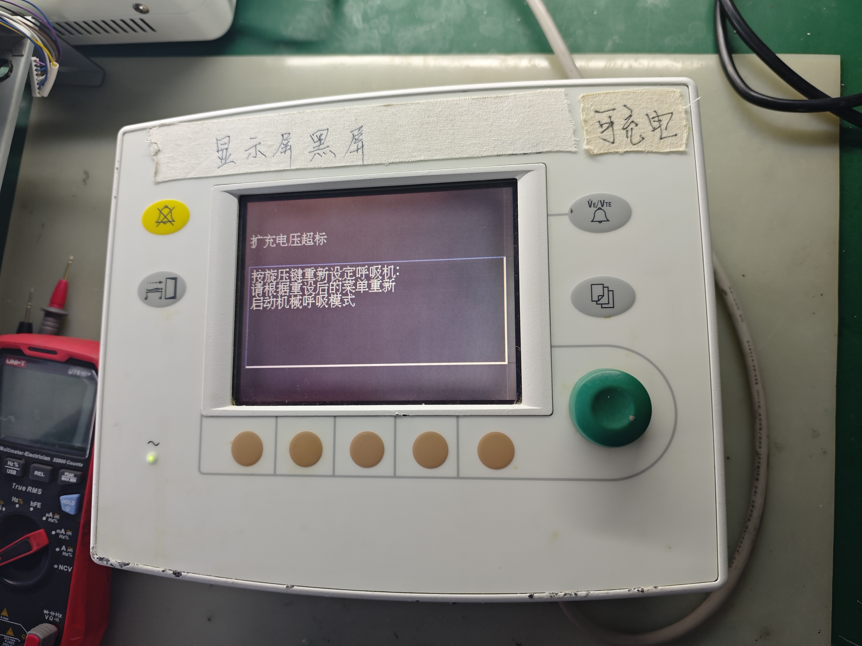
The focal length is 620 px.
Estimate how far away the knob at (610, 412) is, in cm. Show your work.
Edges: (569, 407), (651, 407)
True size ~ 3.0 cm
Apparent size = 651 - 569 = 82 px
Depth = focal length * true size / apparent size = 620 * 3.0 / 82 = 22.7 cm
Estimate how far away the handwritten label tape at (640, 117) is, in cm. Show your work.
Edges: (582, 124), (687, 120)
True size ~ 4.1 cm
Apparent size = sqrt((687 - 582)**2 + (124 - 120)**2) = 105 px
Depth = focal length * true size / apparent size = 620 * 4.1 / 105 = 24.2 cm
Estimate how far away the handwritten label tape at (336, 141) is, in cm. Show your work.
Edges: (152, 152), (571, 120)
True size ~ 17.6 cm
Apparent size = sqrt((571 - 152)**2 + (152 - 120)**2) = 420 px
Depth = focal length * true size / apparent size = 620 * 17.6 / 420 = 26.0 cm
